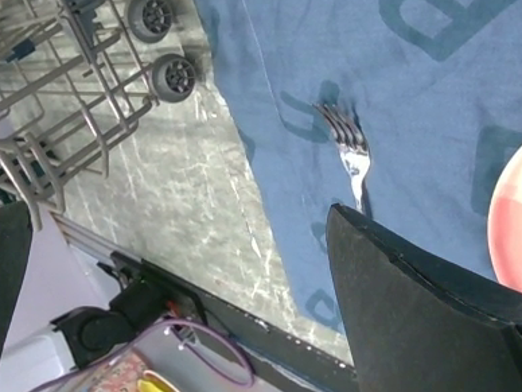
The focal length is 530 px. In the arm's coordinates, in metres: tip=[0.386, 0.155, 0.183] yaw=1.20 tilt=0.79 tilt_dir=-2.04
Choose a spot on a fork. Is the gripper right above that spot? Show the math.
Fork: pixel (350, 140)
Spot straight below the gripper: (451, 5)
Error right in the image ~ -0.029 m
Error up in the image ~ -0.102 m
Image right, in the arm's axes = (cos(yaw), sin(yaw)) = (cos(1.20), sin(1.20)) = (0.362, 0.932)
Image up, in the arm's axes = (-sin(yaw), cos(yaw)) = (-0.932, 0.362)
Move = error right * image right + error up * image up = -0.029 * (0.362, 0.932) + (-0.102) * (-0.932, 0.362) = (0.085, -0.064) m
New position = tip + move = (0.386, 0.155) + (0.085, -0.064) = (0.471, 0.091) m
Length of the move = sqrt(0.085**2 + (-0.064)**2) = 0.106 m
Lined up (within 0.02 m)? 0.106 >= 0.02, so no
